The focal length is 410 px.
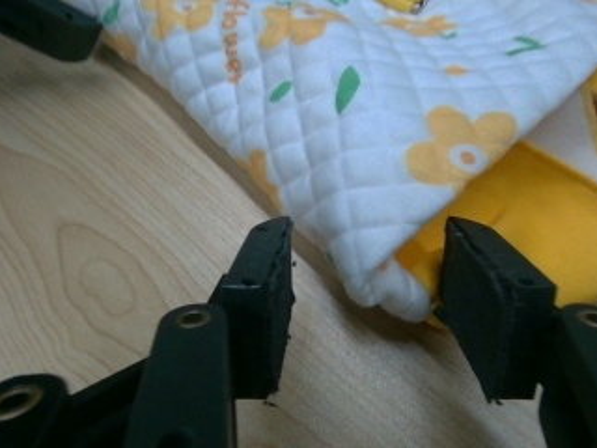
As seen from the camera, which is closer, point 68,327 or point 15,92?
point 68,327

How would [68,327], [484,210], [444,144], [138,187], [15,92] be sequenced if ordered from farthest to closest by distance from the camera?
[15,92] → [138,187] → [68,327] → [484,210] → [444,144]

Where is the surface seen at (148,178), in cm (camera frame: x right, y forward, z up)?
(-5.4, 15.3, 1.7)

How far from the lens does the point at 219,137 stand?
0.471 ft

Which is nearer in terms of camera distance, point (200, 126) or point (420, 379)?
point (420, 379)

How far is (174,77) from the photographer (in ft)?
0.491

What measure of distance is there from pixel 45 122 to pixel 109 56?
4.4 centimetres

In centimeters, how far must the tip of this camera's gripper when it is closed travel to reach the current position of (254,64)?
6.5

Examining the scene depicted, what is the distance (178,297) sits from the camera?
0.416ft

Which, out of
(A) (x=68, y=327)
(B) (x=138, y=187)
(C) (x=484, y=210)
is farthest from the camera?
(B) (x=138, y=187)

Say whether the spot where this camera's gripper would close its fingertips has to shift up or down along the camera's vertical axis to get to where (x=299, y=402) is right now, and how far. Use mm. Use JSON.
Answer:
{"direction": "down", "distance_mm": 41}

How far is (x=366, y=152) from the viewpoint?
8.7cm

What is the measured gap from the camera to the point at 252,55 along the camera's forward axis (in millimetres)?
129

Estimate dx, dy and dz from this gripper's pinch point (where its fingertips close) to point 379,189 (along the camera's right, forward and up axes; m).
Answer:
(-0.001, -0.027, 0.014)

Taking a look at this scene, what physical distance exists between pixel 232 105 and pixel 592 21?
108mm

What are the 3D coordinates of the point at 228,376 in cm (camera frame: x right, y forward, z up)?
(-0.9, 5.6, -2.1)

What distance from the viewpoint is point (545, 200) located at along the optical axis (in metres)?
0.102

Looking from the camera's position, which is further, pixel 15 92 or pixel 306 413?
pixel 15 92

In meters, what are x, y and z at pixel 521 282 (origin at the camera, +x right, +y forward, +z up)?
(0.038, 0.065, -0.010)

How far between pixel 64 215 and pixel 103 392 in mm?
105

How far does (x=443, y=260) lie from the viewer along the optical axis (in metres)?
0.092

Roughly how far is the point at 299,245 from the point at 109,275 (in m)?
0.061

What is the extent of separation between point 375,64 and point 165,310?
0.300 feet

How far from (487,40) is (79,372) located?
150mm

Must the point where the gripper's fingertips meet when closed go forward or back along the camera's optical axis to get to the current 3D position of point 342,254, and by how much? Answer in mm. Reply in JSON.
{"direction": "back", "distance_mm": 24}

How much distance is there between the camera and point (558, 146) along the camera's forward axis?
11.3cm

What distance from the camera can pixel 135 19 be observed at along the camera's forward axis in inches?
6.17
